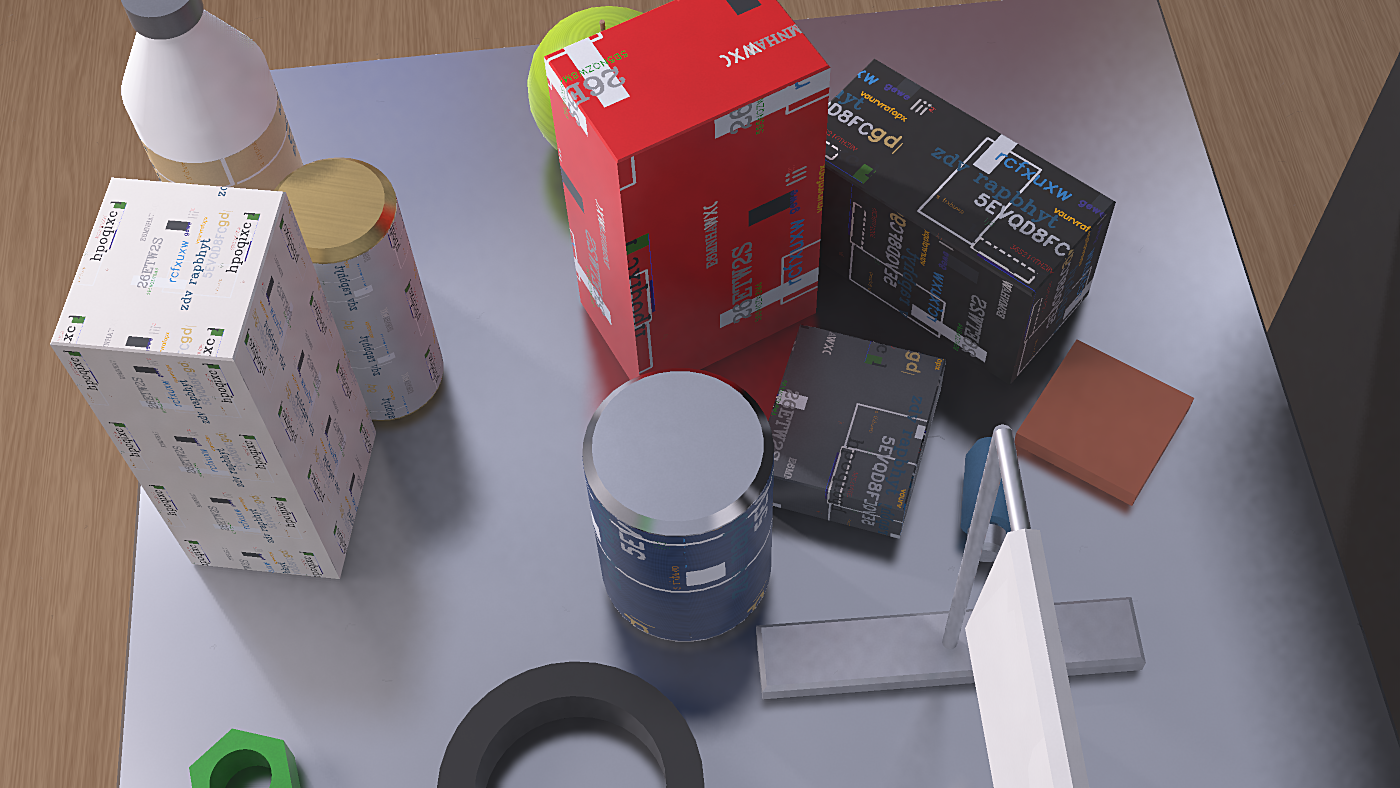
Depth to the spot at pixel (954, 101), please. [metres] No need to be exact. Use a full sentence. In this image, the depth of the spot at pixel (954, 101) is roughly 0.89 m.
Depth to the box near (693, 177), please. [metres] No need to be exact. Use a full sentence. In this image, the depth of the box near (693, 177) is roughly 0.68 m.
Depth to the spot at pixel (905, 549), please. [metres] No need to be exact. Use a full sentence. In this image, the depth of the spot at pixel (905, 549) is roughly 0.76 m.
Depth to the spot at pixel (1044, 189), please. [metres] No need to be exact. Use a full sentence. In this image, the depth of the spot at pixel (1044, 189) is roughly 0.77 m.
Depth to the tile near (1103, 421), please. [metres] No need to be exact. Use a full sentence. In this image, the depth of the tile near (1103, 421) is roughly 0.78 m.
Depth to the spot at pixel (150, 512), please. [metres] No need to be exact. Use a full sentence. In this image, the depth of the spot at pixel (150, 512) is roughly 0.78 m.
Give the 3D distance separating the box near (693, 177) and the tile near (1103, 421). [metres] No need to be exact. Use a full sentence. The direct distance between the box near (693, 177) and the tile near (1103, 421) works out to 0.23 m.
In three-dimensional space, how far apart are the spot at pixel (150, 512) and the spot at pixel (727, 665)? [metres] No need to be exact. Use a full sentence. A straight line from the spot at pixel (150, 512) to the spot at pixel (727, 665) would be 0.27 m long.
